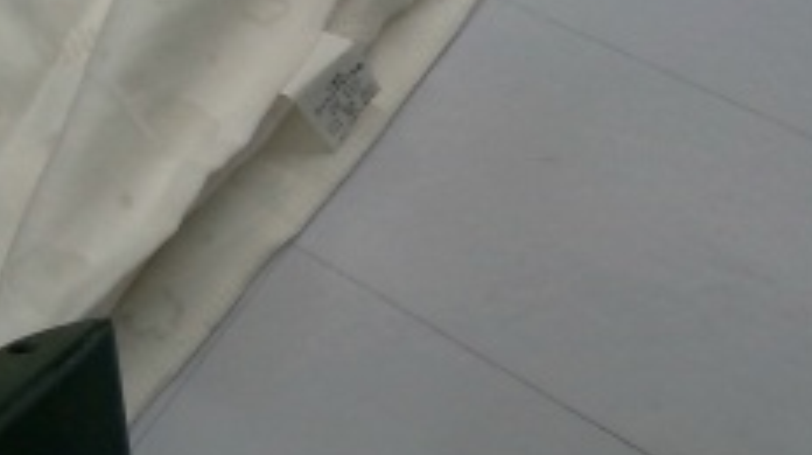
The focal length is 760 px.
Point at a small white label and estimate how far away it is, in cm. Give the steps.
Location: (330, 89)
Opposite edges: (309, 122), (360, 51)
Span in pixels = sqrt((360 - 309)**2 + (122 - 51)**2) = 87 px
True span ~ 2.0 cm
Distance = focal length * true span / span in pixels = 760 * 2.0 / 87 = 17.5 cm
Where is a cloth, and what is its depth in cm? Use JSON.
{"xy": [1, 152], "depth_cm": 16.2}
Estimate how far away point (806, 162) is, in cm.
18.6
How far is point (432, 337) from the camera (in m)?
0.174
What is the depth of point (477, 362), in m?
0.171
